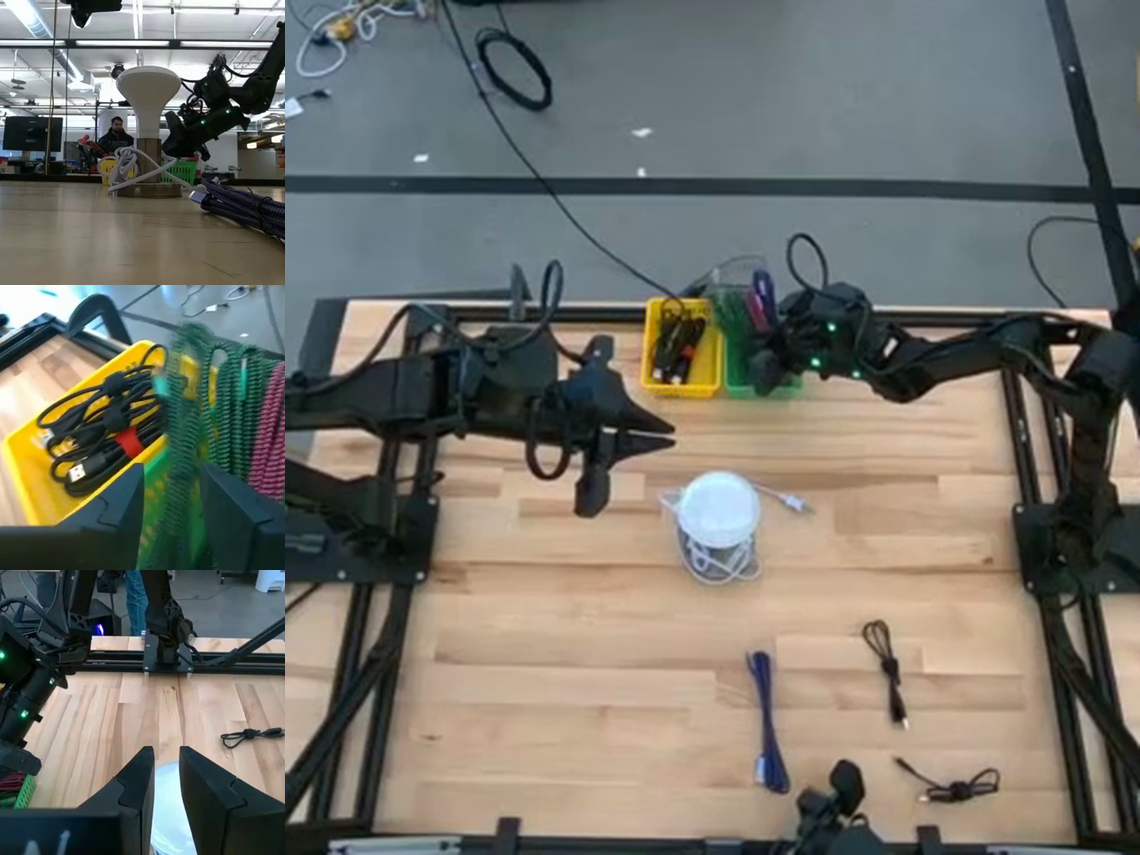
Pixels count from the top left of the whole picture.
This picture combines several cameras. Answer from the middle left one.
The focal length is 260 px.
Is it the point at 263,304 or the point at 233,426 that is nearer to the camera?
the point at 233,426

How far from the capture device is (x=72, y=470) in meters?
0.200

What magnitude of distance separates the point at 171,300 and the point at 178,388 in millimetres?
2614

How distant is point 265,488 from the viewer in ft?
0.345

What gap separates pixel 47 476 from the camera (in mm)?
213

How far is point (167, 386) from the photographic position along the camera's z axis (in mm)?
137

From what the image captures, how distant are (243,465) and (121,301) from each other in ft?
10.244

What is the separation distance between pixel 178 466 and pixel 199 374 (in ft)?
0.163

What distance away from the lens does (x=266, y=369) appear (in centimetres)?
13.1

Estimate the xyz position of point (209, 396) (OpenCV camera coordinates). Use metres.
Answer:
(0.035, -0.016, 0.134)

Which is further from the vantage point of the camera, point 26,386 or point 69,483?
point 26,386

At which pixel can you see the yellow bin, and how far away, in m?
[48, 483], 0.205 m

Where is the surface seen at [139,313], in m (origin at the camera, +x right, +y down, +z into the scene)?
(-0.032, -1.118, 2.512)

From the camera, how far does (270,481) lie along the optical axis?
10.4 centimetres

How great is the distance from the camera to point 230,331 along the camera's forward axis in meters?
1.776

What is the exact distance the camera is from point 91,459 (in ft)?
0.671

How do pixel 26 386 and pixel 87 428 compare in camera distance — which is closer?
pixel 87 428

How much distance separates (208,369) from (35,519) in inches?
4.97
